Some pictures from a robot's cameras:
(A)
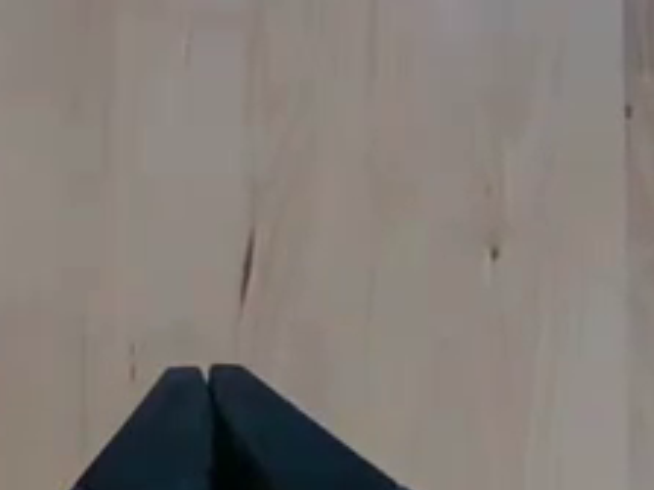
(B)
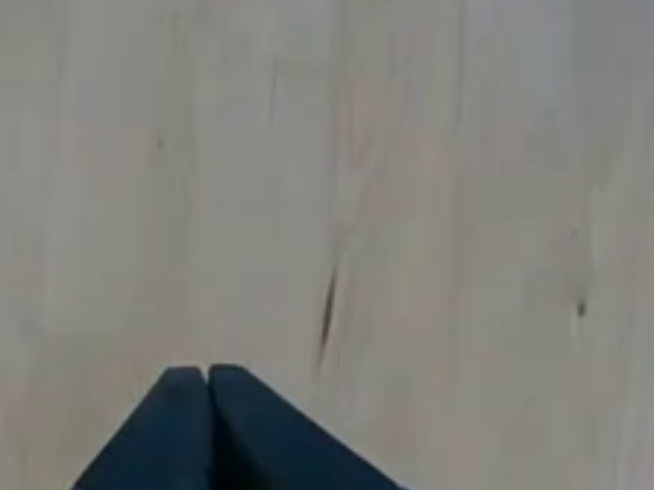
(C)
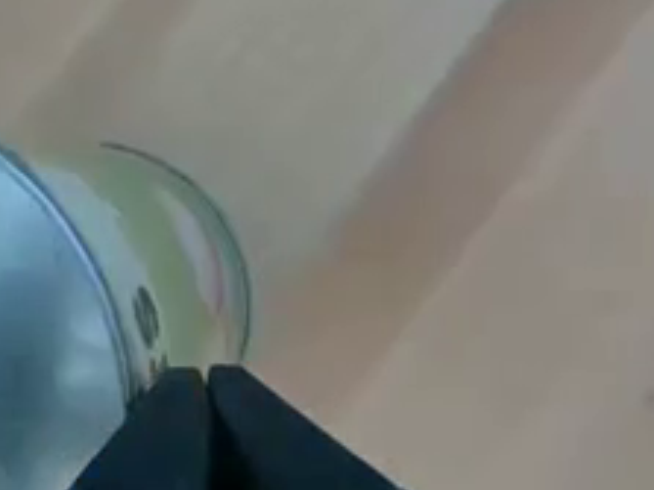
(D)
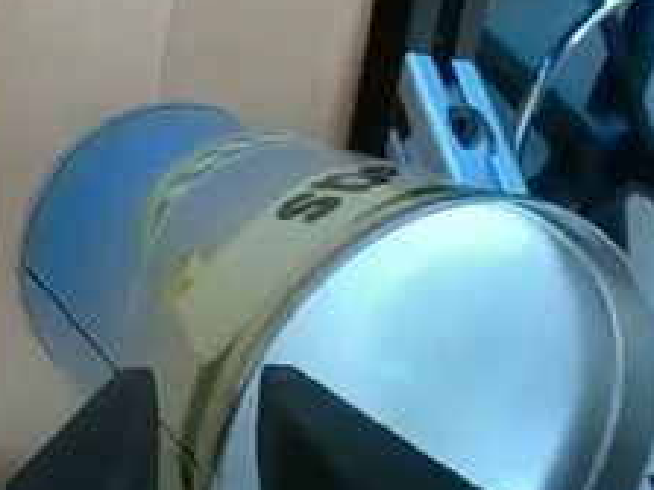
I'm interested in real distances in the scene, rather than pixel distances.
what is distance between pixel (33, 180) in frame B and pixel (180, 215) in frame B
0.053 meters.
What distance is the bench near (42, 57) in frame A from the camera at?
0.317 meters.
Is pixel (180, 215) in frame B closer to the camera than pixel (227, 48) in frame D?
No.
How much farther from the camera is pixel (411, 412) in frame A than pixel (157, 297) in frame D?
0.207 meters.
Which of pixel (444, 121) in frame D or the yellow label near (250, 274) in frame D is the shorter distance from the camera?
The yellow label near (250, 274) in frame D.
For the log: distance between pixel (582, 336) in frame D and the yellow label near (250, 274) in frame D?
0.055 meters.
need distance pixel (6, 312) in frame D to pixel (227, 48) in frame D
0.073 meters.
